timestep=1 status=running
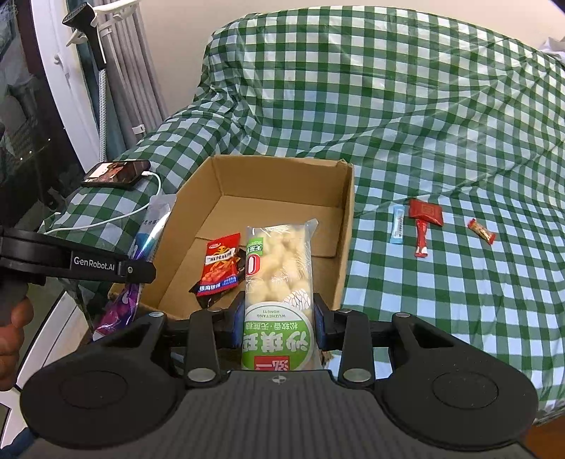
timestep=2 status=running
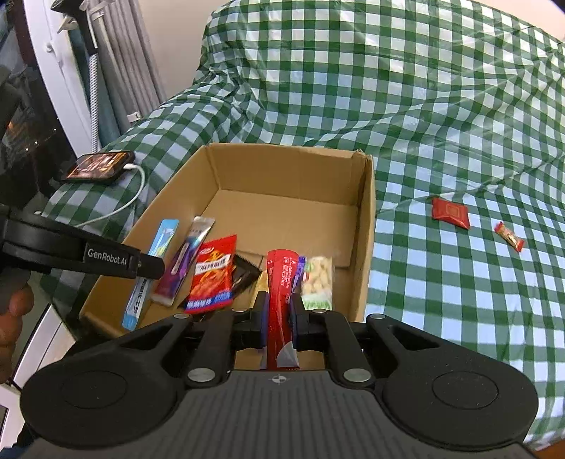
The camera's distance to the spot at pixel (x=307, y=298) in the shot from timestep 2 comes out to 29.4 centimetres.
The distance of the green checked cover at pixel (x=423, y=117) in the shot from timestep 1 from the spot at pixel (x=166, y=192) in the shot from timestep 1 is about 59.4 centimetres.
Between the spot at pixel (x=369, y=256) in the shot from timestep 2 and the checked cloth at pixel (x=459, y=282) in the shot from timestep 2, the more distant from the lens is the checked cloth at pixel (x=459, y=282) in the shot from timestep 2.
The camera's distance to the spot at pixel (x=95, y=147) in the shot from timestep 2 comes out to 64.7 centimetres.
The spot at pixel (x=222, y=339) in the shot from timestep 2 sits 7.5 centimetres from the camera.
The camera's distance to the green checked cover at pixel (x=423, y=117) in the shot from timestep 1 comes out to 51.4 centimetres.
